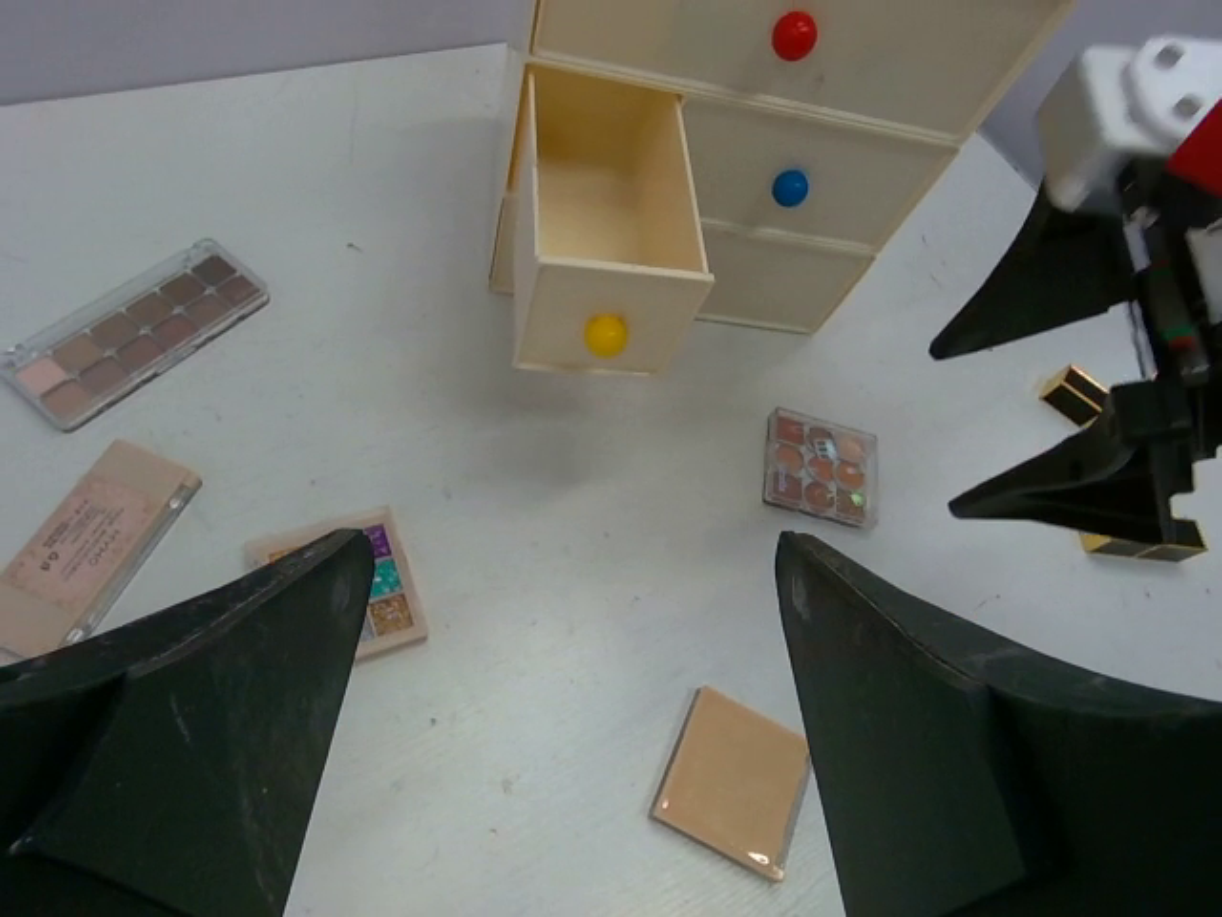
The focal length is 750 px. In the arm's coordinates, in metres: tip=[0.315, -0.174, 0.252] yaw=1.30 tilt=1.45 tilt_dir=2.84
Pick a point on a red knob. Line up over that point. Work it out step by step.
Red knob: at (795, 33)
Going straight down, the gripper lands at: (466, 763)
Gap right in the image ≈ 0.096 m
Gap up in the image ≈ 0.266 m
Image right, in the arm's axes = (cos(yaw), sin(yaw)) = (cos(1.30), sin(1.30)) = (0.267, 0.964)
Image up, in the arm's axes = (-sin(yaw), cos(yaw)) = (-0.964, 0.267)
Move = gap right × image right + gap up × image up = 0.096 × (0.267, 0.964) + 0.266 × (-0.964, 0.267) = (-0.231, 0.164) m
Goal = tip + move = (0.315, -0.174) + (-0.231, 0.164) = (0.084, -0.010) m
Distance to move = √((-0.231)² + 0.164²) = 0.283 m
Lined up already (within 0.02 m)? 0.283 ≥ 0.02, so no
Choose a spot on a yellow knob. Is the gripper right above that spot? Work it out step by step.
Yellow knob: at (604, 329)
Going straight down, the gripper lands at: (466, 763)
Gap right in the image ≈ 0.032 m
Gap up in the image ≈ 0.156 m
Image right, in the arm's axes = (cos(yaw), sin(yaw)) = (cos(1.30), sin(1.30)) = (0.267, 0.964)
Image up, in the arm's axes = (-sin(yaw), cos(yaw)) = (-0.964, 0.267)
Move = gap right × image right + gap up × image up = 0.032 × (0.267, 0.964) + 0.156 × (-0.964, 0.267) = (-0.142, 0.073) m
Goal = tip + move = (0.315, -0.174) + (-0.142, 0.073) = (0.173, -0.101) m
Distance to move = √((-0.142)² + 0.073²) = 0.160 m
Lined up (within 0.02 m)? 0.160 ≥ 0.02, so no
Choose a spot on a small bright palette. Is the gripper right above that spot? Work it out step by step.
Small bright palette: at (821, 467)
Going straight down, the gripper lands at: (466, 763)
Gap right in the image ≈ 0.199 m
Gap up in the image ≈ 0.181 m
Image right, in the arm's axes = (cos(yaw), sin(yaw)) = (cos(1.30), sin(1.30)) = (0.267, 0.964)
Image up, in the arm's axes = (-sin(yaw), cos(yaw)) = (-0.964, 0.267)
Move = gap right × image right + gap up × image up = 0.199 × (0.267, 0.964) + 0.181 × (-0.964, 0.267) = (-0.121, 0.240) m
Goal = tip + move = (0.315, -0.174) + (-0.121, 0.240) = (0.194, 0.066) m
Distance to move = √((-0.121)² + 0.240²) = 0.269 m
Lined up (within 0.02 m)? 0.269 ≥ 0.02, so no
